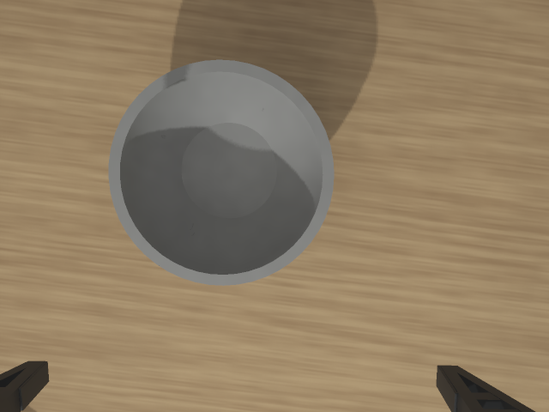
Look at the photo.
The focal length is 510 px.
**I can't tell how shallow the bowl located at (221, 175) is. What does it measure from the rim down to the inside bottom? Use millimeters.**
32 millimetres

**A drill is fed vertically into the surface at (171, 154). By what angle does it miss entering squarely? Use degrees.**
48 degrees

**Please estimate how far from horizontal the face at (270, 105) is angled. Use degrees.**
61 degrees

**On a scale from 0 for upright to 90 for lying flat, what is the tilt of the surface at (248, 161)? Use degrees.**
90 degrees

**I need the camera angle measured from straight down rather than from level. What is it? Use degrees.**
7 degrees

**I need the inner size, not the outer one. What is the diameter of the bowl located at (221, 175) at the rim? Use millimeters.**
73 millimetres

